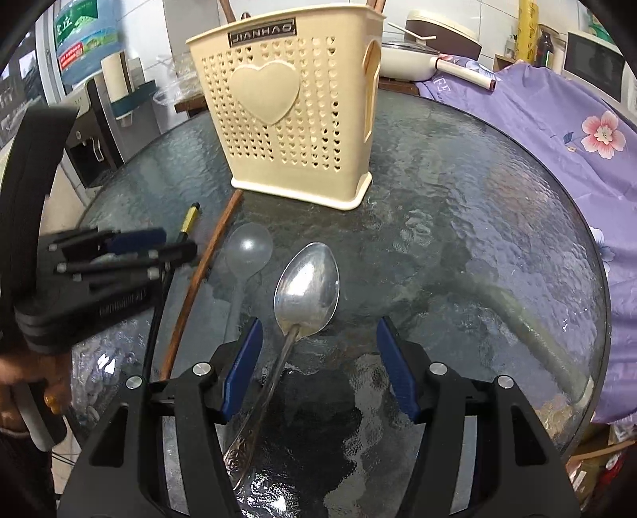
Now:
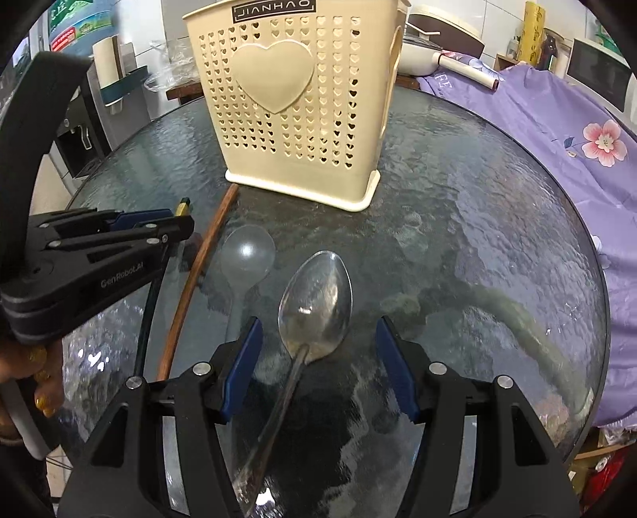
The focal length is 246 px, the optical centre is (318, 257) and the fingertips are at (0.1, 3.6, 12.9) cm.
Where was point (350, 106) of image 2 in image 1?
[333, 115]
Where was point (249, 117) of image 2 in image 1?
[249, 129]
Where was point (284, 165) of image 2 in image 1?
[282, 170]
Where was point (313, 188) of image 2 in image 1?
[308, 190]
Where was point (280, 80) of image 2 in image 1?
[272, 96]
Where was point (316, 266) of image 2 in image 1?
[307, 257]
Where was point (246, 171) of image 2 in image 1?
[249, 177]
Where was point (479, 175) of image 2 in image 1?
[475, 173]
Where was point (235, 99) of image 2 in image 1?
[236, 114]
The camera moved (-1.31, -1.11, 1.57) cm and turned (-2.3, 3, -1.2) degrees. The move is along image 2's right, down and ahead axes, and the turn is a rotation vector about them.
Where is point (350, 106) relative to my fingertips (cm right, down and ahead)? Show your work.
Same point in image 1: (333, 115)
Lens distortion: too large to triangulate
Depth by eye ≈ 11.8 cm
Right of the camera ≈ 1.8 cm
Down from the camera ≈ -8.4 cm
From the fingertips = (right, down, depth) - fingertips = (1.8, -8.4, 11.8) - (0.1, 3.6, 12.9) = (1.7, -12.0, -1.1) cm
Between the fingers? no
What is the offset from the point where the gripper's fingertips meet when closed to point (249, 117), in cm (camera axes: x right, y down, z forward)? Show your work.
Same point in image 1: (249, 129)
Lens distortion: large, but it mostly cancels out here
With the camera's turn undone = (249, 129) rotated by (2.3, -3, 1.2) degrees = (236, 112)
Parallax in x = 236 - 249 = -13 px
Pixels from centre = 236 - 318 = -82 px
Depth = (focal length · move right - pixels from centre · move ahead) / parallax = (246 · (-1.31) - (-82) · 1.57) / (-13) = (-322.26 - (-128.74)) / (-13) = -193.52 / (-13) = 14.9 cm
Right of the camera ≈ -4.9 cm
Down from the camera ≈ -9.9 cm
From the fingertips = (right, down, depth) - fingertips = (-4.9, -9.9, 14.9) - (0.1, 3.6, 12.9) = (-5.0, -13.5, 2.0) cm
Between the fingers? no
